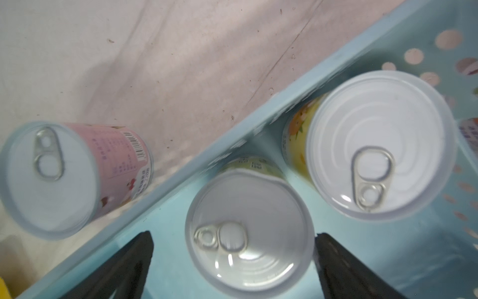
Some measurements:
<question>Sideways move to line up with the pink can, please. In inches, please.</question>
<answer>4.1 inches to the left, approximately.</answer>
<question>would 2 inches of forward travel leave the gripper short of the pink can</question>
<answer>No</answer>
